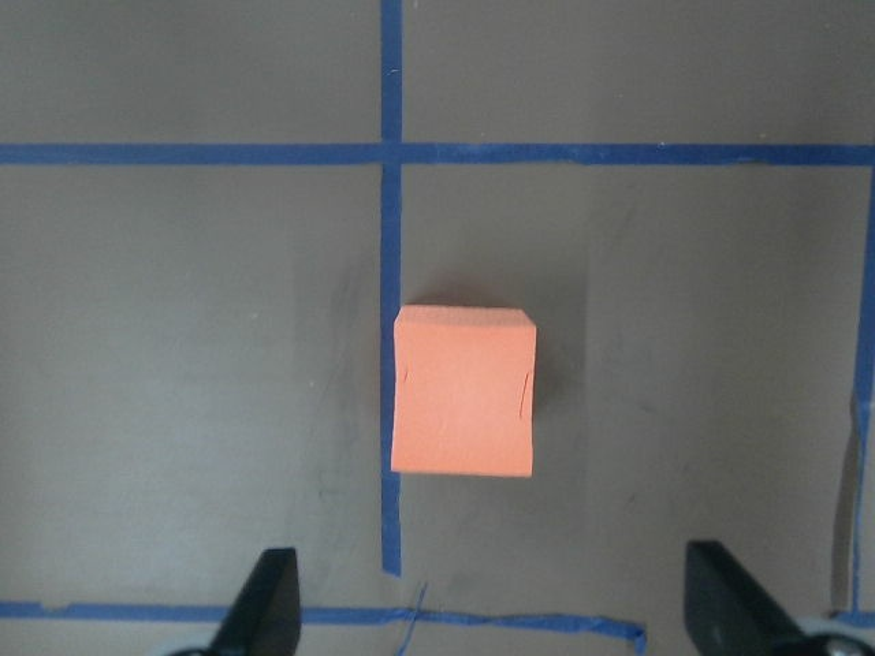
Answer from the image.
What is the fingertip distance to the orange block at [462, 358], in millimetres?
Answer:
106
